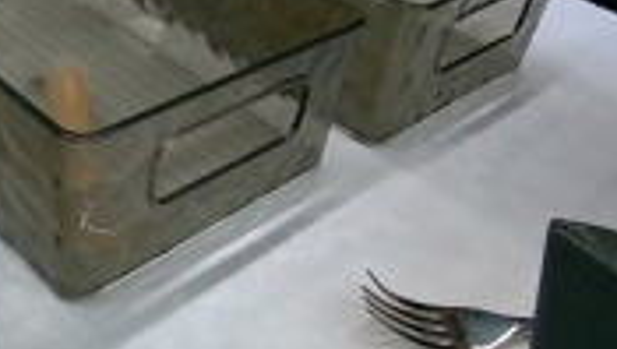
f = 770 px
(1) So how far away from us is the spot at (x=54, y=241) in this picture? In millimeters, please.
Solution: 257
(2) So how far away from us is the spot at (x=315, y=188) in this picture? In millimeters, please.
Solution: 356
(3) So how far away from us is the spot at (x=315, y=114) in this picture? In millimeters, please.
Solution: 332
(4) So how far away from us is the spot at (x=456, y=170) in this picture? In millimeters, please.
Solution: 390
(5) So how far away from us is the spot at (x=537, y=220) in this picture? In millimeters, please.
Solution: 371
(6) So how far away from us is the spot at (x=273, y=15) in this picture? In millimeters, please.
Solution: 356
